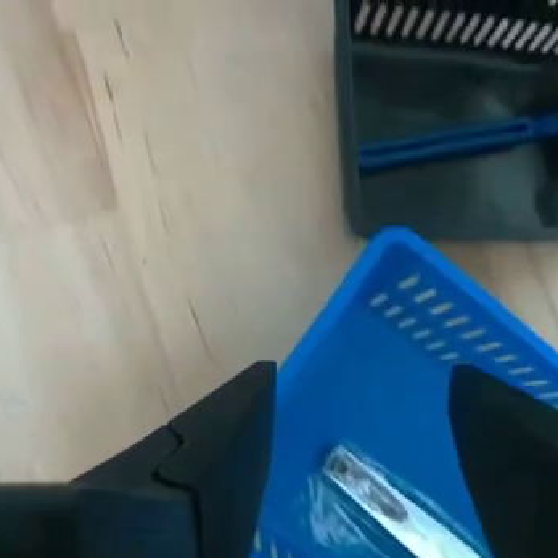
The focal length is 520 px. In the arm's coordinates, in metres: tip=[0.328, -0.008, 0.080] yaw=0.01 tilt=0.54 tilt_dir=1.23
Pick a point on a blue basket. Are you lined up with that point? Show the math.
Blue basket: pixel (409, 322)
Where the gripper would land: (301, 376)
Error right in the image: about 0.038 m
Error up in the image: about 0.021 m
Image right, in the arm's axes = (cos(yaw), sin(yaw)) = (cos(0.01), sin(0.01)) = (1.000, 0.010)
Image up, in the arm's axes = (-sin(yaw), cos(yaw)) = (-0.010, 1.000)
Move = error right * image right + error up * image up = 0.038 * (1.000, 0.010) + 0.021 * (-0.010, 1.000) = (0.038, 0.021) m
Goal = tip + move = (0.328, -0.008) + (0.038, 0.021) = (0.366, 0.013) m
Distance to move = sqrt(0.038^2 + 0.021^2) = 0.043 m
Lined up (within 0.02 m)? 0.043 >= 0.02, so no
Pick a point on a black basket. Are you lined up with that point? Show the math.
Black basket: pixel (447, 63)
Where the gripper would land: (301, 376)
Error right in the image: about 0.065 m
Error up in the image: about 0.138 m
Image right, in the arm's axes = (cos(yaw), sin(yaw)) = (cos(0.01), sin(0.01)) = (1.000, 0.010)
Image up, in the arm's axes = (-sin(yaw), cos(yaw)) = (-0.010, 1.000)
Move = error right * image right + error up * image up = 0.065 * (1.000, 0.010) + 0.138 * (-0.010, 1.000) = (0.064, 0.139) m
Goal = tip + move = (0.328, -0.008) + (0.064, 0.139) = (0.392, 0.131) m
Distance to move = sqrt(0.064^2 + 0.139^2) = 0.153 m
Lined up (within 0.02 m)? 0.153 >= 0.02, so no
